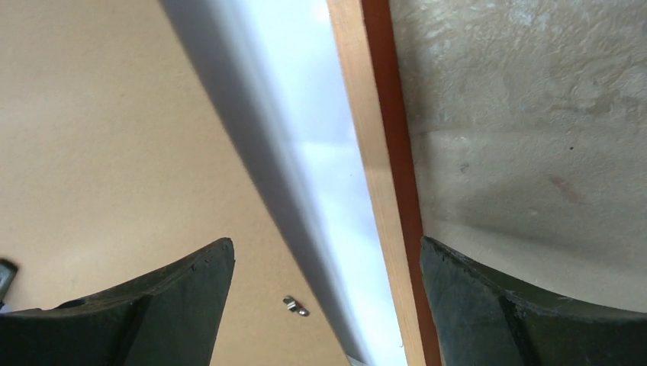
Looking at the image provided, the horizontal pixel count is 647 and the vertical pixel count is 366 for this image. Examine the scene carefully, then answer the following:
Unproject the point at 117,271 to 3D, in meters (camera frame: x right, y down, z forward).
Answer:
(-0.164, 0.064, 0.253)

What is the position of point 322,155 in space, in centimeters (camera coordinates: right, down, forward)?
(-0.4, -1.9, 19.0)

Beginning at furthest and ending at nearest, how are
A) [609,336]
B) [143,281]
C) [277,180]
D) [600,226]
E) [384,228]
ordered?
[277,180] > [384,228] > [600,226] > [143,281] > [609,336]

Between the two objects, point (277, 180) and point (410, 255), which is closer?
point (410, 255)

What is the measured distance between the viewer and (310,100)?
173 millimetres

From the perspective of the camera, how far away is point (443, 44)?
0.387 feet

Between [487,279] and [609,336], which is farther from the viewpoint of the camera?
[487,279]

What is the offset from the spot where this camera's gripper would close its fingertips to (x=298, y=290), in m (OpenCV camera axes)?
(-0.021, 0.049, 0.093)

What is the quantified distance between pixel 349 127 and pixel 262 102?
0.207ft

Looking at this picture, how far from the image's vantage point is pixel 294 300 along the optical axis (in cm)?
24.5

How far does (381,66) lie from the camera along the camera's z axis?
126mm

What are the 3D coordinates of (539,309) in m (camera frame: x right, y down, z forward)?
(0.043, 0.025, 0.067)

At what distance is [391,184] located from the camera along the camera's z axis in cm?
14.7

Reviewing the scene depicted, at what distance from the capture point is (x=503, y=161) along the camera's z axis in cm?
12.7

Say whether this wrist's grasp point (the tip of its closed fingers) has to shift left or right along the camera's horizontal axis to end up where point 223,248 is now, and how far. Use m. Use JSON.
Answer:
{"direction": "left", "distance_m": 0.041}

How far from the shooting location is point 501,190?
5.25 inches

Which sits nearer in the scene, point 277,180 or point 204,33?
point 204,33

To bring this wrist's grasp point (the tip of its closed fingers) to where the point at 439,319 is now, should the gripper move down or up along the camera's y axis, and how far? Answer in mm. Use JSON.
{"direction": "down", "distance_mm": 22}

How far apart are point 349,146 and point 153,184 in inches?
5.36

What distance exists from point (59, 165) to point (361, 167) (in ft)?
0.669

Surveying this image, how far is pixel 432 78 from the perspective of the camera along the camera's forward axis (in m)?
0.127

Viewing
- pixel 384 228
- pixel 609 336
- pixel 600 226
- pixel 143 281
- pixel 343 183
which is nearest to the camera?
pixel 609 336

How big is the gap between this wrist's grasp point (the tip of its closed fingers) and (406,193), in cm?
4.5

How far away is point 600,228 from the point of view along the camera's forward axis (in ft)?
0.385

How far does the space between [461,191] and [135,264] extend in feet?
0.775

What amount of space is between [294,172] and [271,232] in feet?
0.145

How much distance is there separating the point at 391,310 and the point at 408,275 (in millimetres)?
68
